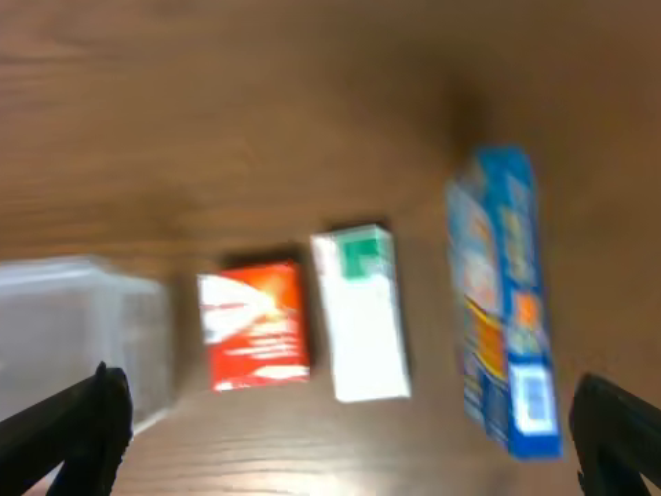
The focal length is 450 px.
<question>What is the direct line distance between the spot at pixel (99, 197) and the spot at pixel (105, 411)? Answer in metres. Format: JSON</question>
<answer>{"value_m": 0.342}</answer>
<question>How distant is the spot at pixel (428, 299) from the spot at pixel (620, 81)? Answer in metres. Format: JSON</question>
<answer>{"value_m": 0.230}</answer>
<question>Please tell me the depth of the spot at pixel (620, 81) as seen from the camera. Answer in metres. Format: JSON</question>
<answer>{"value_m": 0.341}</answer>
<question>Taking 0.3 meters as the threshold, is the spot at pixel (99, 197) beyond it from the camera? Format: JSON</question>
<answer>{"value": true}</answer>
